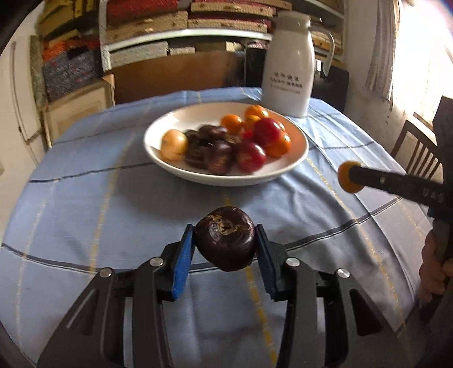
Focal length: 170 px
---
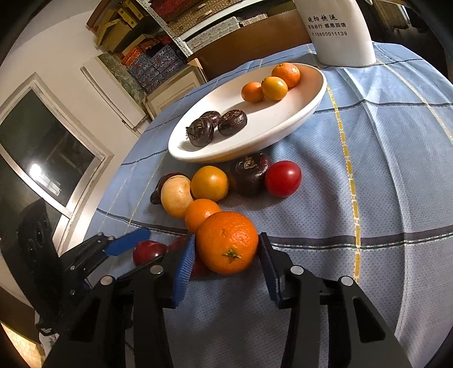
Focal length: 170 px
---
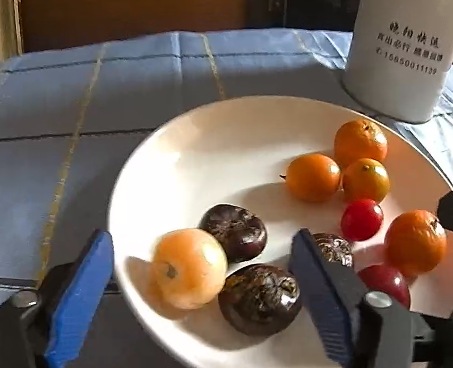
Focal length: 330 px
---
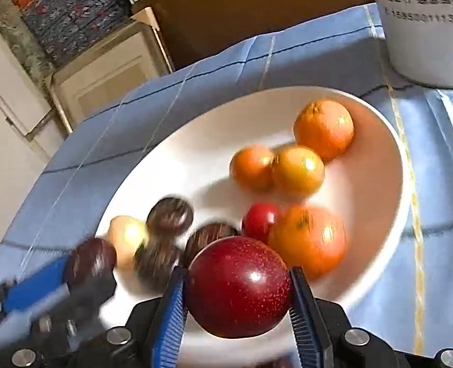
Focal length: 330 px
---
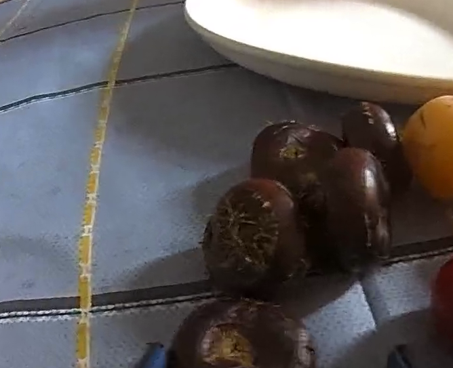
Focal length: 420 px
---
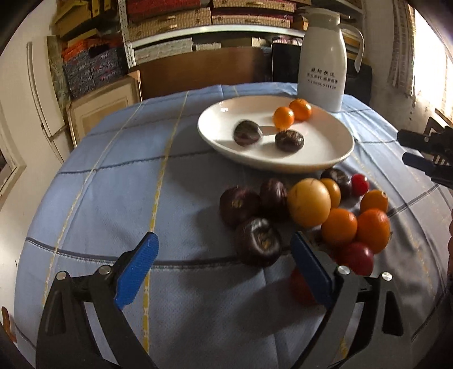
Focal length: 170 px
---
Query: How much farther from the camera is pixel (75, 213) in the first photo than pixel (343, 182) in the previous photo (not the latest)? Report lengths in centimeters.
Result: 4.4 centimeters
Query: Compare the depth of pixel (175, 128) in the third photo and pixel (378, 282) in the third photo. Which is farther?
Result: pixel (175, 128) in the third photo
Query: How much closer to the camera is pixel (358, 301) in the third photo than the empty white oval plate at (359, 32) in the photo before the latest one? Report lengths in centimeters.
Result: 21.8 centimeters
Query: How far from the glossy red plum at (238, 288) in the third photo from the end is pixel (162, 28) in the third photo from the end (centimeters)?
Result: about 119.4 centimeters
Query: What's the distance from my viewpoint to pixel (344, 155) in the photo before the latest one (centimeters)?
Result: about 13.6 centimeters
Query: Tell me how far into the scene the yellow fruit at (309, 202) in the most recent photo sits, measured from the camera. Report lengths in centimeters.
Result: about 13.0 centimeters
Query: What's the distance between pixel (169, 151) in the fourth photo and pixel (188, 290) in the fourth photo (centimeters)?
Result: about 24.1 centimeters
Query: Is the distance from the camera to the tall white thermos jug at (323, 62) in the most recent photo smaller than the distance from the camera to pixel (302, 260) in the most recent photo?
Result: nope
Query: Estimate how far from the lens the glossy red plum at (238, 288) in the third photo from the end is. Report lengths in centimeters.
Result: about 10.1 centimeters
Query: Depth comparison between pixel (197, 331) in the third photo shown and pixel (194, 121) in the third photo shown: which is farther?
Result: pixel (194, 121) in the third photo shown
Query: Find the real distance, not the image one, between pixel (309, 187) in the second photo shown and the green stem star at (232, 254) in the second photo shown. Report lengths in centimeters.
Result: about 8.6 centimeters
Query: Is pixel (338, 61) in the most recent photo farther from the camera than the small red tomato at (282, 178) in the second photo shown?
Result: yep
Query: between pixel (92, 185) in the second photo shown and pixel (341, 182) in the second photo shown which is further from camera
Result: pixel (92, 185) in the second photo shown
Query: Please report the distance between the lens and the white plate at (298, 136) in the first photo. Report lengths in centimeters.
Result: about 26.3 centimeters
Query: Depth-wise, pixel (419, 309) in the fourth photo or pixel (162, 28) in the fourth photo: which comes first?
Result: pixel (419, 309) in the fourth photo
